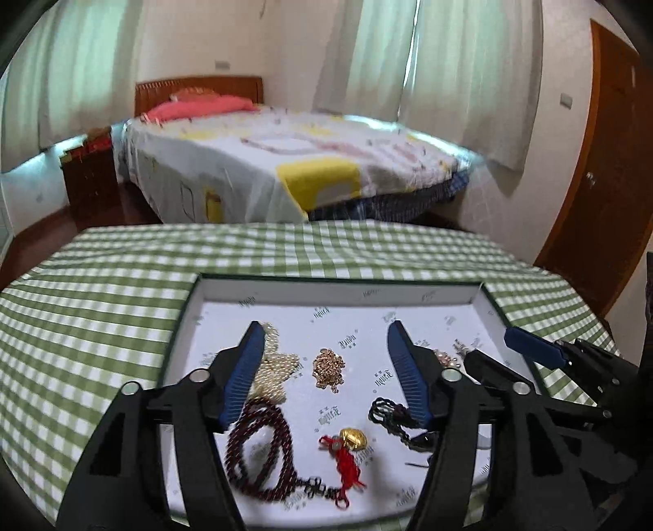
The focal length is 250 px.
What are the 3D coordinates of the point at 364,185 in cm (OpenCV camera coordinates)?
(8.8, -18.2, 56.1)

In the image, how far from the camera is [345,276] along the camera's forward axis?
29.1 centimetres

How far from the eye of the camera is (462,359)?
0.722 feet

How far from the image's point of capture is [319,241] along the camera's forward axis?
390mm

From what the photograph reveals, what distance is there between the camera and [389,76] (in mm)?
1336

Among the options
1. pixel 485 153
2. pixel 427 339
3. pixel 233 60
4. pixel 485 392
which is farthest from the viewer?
pixel 233 60

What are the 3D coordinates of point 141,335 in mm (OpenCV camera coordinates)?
(-183, 71, 191)

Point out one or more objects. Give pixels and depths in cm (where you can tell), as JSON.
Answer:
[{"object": "wooden door", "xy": [604, 163]}, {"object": "small gold chain", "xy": [329, 368]}, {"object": "pearl necklace", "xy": [274, 368]}, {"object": "shallow white tray", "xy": [335, 292], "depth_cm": 25.5}]

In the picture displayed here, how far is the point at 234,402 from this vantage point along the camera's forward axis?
0.07 metres

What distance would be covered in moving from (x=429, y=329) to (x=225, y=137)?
70.4 cm

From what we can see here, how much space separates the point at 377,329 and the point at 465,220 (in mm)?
1606

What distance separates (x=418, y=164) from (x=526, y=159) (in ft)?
2.92

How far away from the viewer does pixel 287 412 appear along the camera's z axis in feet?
0.54

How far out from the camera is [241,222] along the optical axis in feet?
1.63

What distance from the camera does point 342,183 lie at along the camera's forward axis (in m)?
0.51

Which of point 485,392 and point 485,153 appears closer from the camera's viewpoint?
point 485,392

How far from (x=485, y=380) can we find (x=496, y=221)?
1667 millimetres

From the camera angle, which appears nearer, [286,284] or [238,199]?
[286,284]
